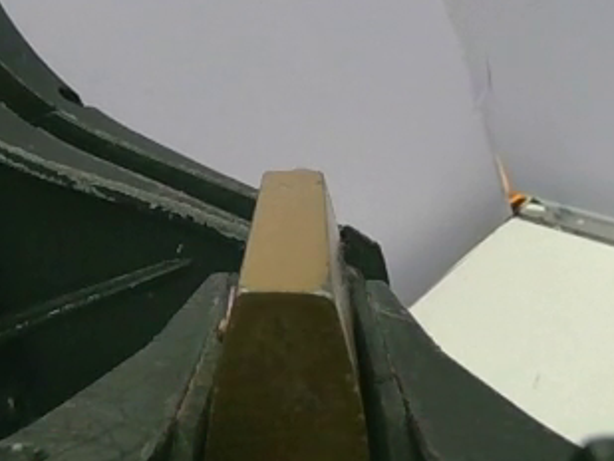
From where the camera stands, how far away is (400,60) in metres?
0.921

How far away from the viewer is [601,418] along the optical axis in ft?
2.391

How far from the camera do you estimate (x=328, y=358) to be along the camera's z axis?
0.096 meters

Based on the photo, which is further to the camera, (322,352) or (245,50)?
(245,50)

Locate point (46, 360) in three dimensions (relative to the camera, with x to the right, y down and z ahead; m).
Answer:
(-0.049, 0.024, 0.163)

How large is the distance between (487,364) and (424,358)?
0.752 metres

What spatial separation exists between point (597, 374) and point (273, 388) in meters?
0.729

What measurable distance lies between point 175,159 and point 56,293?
37 mm

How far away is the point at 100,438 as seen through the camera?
8.2 centimetres

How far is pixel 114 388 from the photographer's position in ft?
0.316

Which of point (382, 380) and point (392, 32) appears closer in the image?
point (382, 380)

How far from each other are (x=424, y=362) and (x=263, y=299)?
2.2 cm

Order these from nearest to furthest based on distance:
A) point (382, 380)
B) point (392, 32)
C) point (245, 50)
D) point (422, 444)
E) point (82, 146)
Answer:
point (422, 444)
point (382, 380)
point (82, 146)
point (245, 50)
point (392, 32)

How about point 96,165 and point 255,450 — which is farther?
point 96,165

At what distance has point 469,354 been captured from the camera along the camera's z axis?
33.56 inches

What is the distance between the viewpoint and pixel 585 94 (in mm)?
857

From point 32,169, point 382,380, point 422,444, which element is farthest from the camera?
point 32,169

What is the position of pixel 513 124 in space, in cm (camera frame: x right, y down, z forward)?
(23.6, -12.2, 98.0)

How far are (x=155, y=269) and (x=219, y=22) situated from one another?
2.178ft

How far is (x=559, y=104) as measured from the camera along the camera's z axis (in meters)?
0.897

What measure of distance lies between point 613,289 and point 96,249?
77.1 centimetres

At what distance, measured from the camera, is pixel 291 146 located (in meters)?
0.867

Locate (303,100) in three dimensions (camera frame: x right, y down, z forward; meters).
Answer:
(-0.004, -0.131, 0.863)
